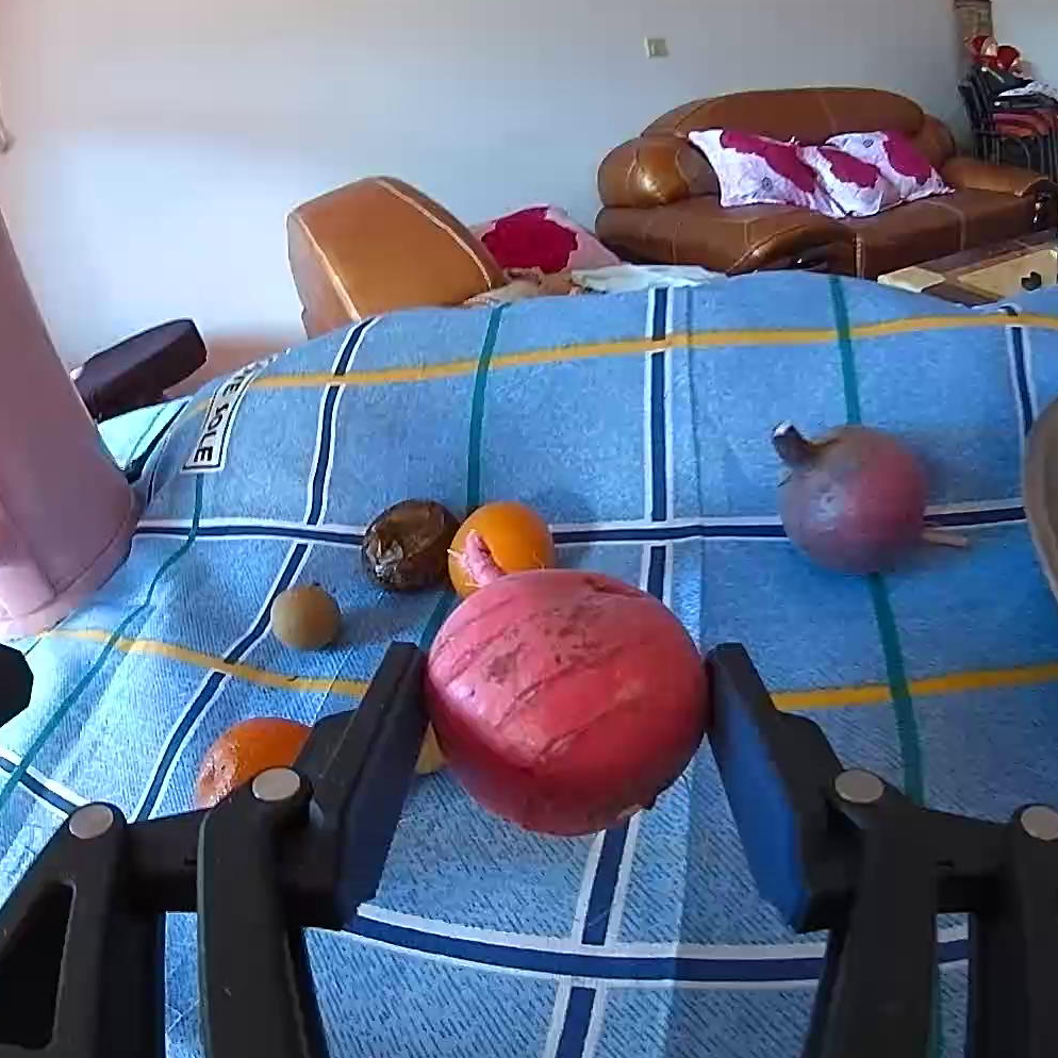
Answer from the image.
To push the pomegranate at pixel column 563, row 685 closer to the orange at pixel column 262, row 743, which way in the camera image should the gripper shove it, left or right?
left
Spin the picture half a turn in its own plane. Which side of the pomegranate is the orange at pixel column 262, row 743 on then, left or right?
right
